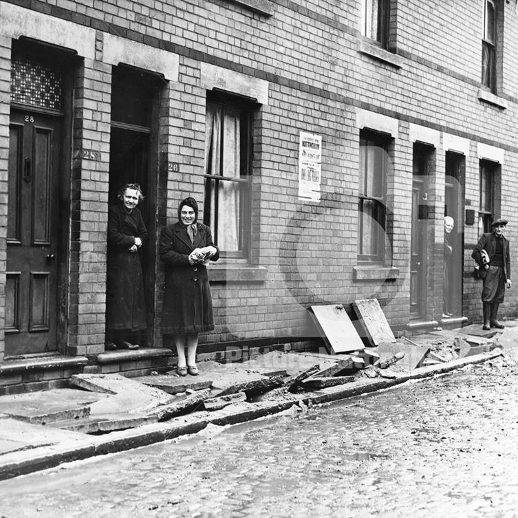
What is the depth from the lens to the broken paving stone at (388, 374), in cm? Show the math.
Opposite edges: (378, 372), (397, 376)
Physical size across the view ≈ 23.3 cm
Size in pixels = √((397 − 378)² + (376 − 372)²) = 19 px
Focal length ≈ 850 px
Distance = focal length × physical size / size in pixels = 850 × 23.3 / 19 = 1042.4 cm
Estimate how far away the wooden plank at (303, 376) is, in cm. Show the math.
Opposite edges: (285, 387), (319, 365)
Physical size across the view ≈ 43.9 cm
Size in pixels = √((319 − 285)² + (387 − 365)²) = 40 px
Distance = focal length × physical size / size in pixels = 850 × 43.9 / 40 = 932.9 cm
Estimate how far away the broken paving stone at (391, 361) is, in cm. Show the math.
Opposite edges: (374, 366), (404, 355)
Physical size across the view ≈ 41.1 cm
Size in pixels = √((404 − 374)² + (366 − 355)²) = 32 px
Distance = focal length × physical size / size in pixels = 850 × 41.1 / 32 = 1091.7 cm
